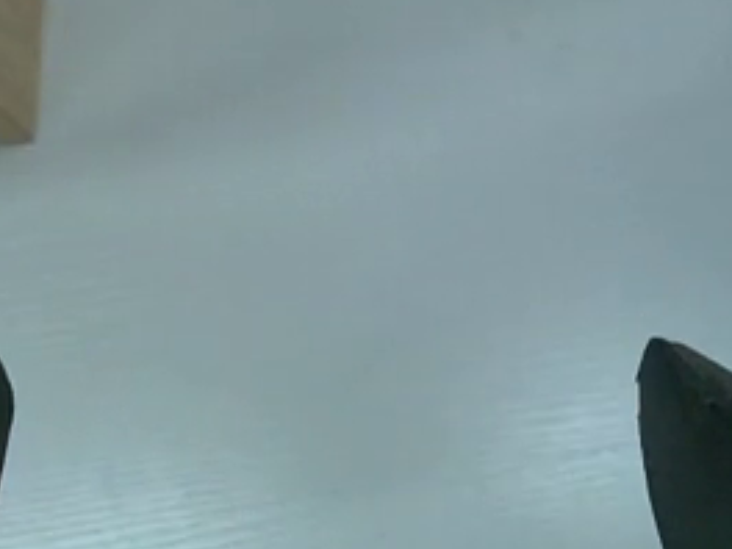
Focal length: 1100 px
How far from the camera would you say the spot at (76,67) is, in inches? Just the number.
16.0
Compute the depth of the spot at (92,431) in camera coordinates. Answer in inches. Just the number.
14.6
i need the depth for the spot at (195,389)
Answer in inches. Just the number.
14.6
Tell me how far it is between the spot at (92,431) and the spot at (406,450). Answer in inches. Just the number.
4.2
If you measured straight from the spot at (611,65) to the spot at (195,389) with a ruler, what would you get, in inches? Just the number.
7.2
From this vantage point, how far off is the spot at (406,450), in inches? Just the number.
14.1
